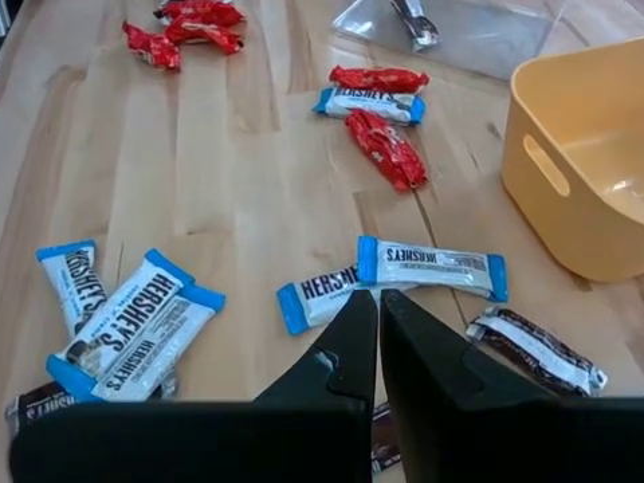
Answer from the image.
Find the depth of the spot at pixel (x=376, y=238).
27.3 cm
Please report the distance between the lens and the spot at pixel (x=582, y=247).
24.3 cm
Could you check which is nearer to the camera, the spot at pixel (x=490, y=42) or the spot at pixel (x=262, y=165)?
the spot at pixel (x=262, y=165)
From where this photo was taken, how far away is the spot at pixel (x=364, y=352)?
7.4 cm
Which lies at the greater depth: the spot at pixel (x=419, y=277) or the spot at pixel (x=171, y=82)?
the spot at pixel (x=171, y=82)
